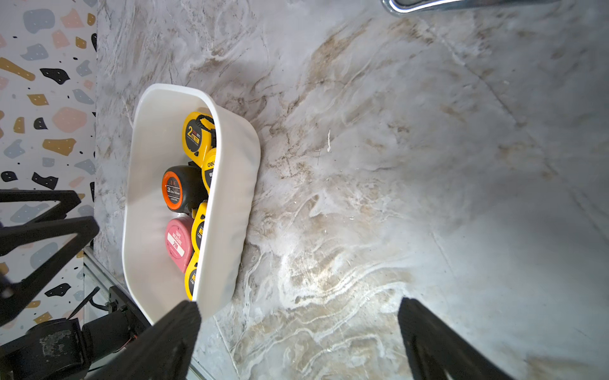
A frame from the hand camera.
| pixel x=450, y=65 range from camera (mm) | 144 |
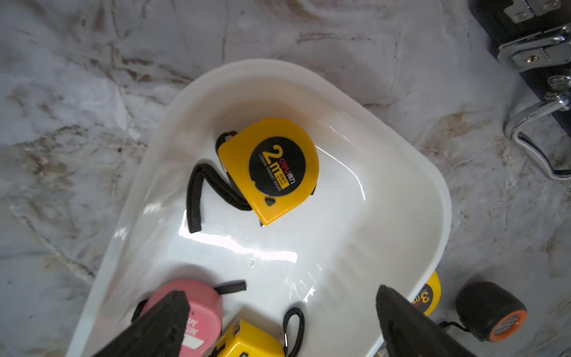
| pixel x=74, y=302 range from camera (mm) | 152 |
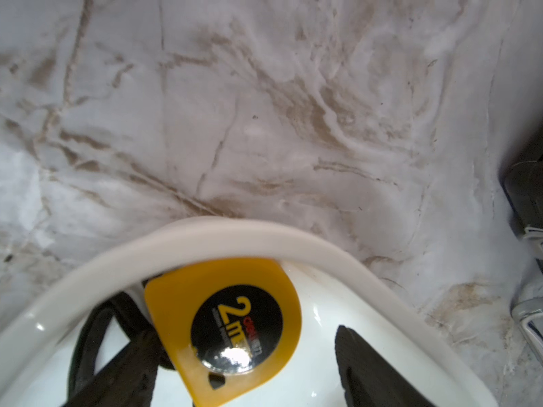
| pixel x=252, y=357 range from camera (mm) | 85 |
